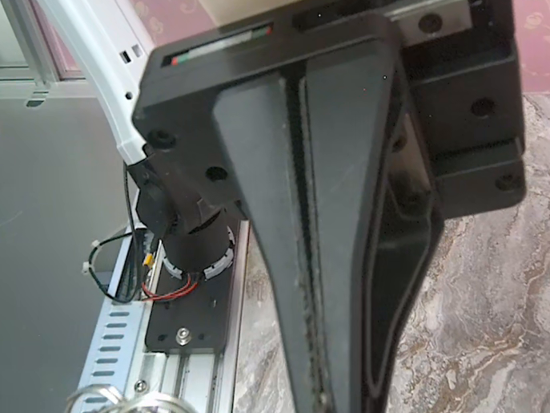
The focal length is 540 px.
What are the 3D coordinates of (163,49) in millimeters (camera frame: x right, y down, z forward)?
(-31, -43, 159)

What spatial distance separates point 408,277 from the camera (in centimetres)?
14.3

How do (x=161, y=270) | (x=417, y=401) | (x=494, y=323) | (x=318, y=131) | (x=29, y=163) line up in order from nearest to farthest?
1. (x=318, y=131)
2. (x=417, y=401)
3. (x=494, y=323)
4. (x=161, y=270)
5. (x=29, y=163)

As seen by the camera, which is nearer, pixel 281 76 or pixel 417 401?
pixel 281 76

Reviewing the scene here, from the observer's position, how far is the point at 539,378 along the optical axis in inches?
17.15

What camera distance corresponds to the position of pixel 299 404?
0.350ft

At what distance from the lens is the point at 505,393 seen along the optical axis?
1.413 ft

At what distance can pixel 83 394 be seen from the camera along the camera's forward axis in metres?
0.46

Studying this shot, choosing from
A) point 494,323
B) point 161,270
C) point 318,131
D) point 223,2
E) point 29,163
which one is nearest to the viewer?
point 318,131

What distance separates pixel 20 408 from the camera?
463mm

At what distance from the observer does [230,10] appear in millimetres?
147

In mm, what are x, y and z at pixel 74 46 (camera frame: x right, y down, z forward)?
(-148, -112, 419)

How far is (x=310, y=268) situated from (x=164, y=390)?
1.263 ft

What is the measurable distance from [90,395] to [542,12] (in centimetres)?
66.8

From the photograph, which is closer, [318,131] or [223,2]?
[318,131]

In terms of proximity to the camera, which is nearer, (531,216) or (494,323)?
(494,323)

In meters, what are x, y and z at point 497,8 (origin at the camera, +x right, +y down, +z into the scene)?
(0.055, -0.045, 0.126)

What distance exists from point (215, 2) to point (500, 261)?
1.481 feet

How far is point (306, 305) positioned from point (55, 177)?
588 millimetres

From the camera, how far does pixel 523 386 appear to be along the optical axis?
17.05 inches

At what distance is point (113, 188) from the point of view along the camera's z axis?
0.62 m

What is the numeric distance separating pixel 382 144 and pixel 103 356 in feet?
1.41

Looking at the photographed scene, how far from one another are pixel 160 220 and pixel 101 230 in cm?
15.9
